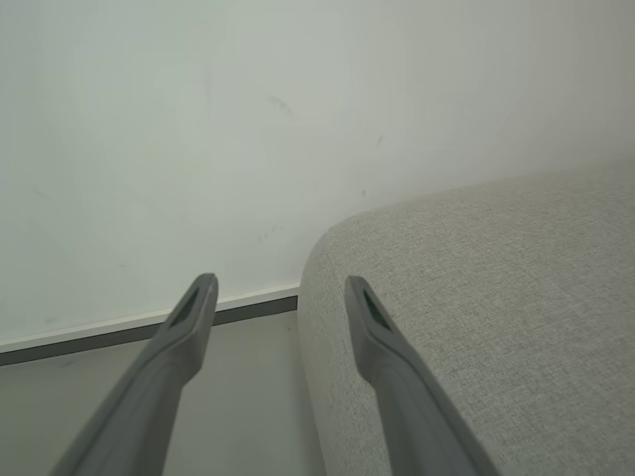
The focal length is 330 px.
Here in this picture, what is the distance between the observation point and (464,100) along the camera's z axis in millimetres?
574

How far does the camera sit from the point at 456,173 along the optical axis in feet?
2.09

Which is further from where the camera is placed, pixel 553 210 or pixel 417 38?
pixel 417 38

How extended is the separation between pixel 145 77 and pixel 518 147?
646 mm

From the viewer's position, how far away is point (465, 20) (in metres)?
0.51

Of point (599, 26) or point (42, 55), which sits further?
point (599, 26)

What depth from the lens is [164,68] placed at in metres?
0.45

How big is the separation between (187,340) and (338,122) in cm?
51.9

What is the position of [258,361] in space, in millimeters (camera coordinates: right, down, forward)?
(-117, 244, 613)

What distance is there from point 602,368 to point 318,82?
48.1 cm

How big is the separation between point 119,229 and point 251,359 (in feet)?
1.15

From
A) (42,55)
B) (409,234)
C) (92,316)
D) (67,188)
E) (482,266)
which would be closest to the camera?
(482,266)

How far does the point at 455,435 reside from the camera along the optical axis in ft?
0.19

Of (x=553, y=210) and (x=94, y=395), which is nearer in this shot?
(x=553, y=210)

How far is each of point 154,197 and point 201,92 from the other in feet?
0.62

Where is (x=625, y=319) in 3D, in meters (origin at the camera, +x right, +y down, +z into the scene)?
(0.168, 0.045, 0.182)

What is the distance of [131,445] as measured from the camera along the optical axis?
0.05 metres

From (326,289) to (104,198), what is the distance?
442 mm

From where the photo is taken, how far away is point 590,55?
0.58 m

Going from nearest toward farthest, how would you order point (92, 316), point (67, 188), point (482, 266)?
point (482, 266) → point (67, 188) → point (92, 316)

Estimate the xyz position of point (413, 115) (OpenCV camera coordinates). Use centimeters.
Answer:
(15.6, -20.2, 56.7)

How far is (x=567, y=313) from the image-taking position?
0.638 ft

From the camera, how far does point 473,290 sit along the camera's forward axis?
228mm
